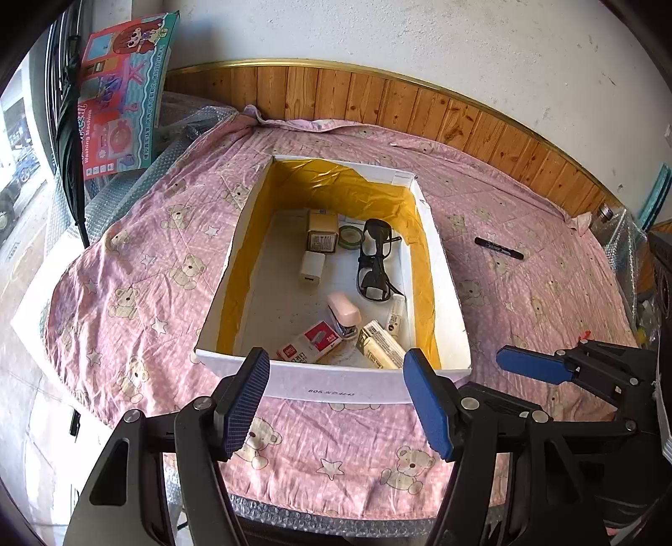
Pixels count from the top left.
real distance the spot at x=213, y=216 to the spot at x=440, y=82 (mm) = 658
camera depth of the spot at x=435, y=342 (mm) = 259
depth reading for the spot at x=518, y=319 (mm) = 372
closest to lens, the spot at x=141, y=134 or the spot at x=134, y=240 = spot at x=134, y=240
camera range to the spot at x=440, y=82 (mm) = 492
the spot at x=134, y=240 to the spot at x=435, y=342 straight line (mm) = 492
depth to the spot at x=219, y=106 (mm) = 564
